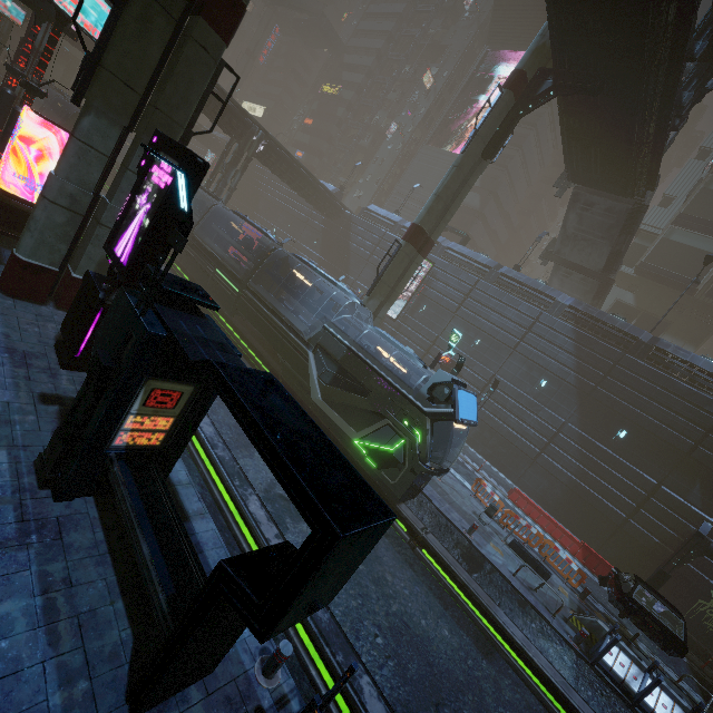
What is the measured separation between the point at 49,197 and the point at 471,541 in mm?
17495

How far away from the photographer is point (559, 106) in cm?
2011

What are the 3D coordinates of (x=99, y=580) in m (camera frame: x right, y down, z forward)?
(-3.81, 3.33, 5.29)

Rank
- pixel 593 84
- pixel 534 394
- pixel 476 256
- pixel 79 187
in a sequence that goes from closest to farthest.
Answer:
pixel 79 187 < pixel 593 84 < pixel 534 394 < pixel 476 256

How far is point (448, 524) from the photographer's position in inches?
565

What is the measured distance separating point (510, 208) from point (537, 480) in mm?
40516

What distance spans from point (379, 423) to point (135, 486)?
943 centimetres

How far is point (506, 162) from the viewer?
47031mm

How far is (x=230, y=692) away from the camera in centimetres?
504

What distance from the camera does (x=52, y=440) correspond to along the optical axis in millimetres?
6086

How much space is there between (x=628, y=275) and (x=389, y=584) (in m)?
46.6

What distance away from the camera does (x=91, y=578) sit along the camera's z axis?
5.25 meters

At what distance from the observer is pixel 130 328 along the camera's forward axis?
562cm

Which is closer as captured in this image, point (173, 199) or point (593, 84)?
point (173, 199)

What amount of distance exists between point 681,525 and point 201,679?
27364mm

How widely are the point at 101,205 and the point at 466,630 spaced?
662 inches

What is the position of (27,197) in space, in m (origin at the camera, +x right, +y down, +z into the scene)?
(-12.78, -6.16, 13.84)

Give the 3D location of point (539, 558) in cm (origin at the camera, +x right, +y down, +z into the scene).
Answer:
(847, 934, 1647)

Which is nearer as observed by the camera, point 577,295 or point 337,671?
point 337,671

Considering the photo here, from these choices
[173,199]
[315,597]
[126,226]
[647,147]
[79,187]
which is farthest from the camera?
[647,147]

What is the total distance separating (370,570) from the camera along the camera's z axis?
10672mm

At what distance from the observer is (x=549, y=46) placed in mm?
18203

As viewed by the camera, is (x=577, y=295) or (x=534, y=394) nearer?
(x=534, y=394)
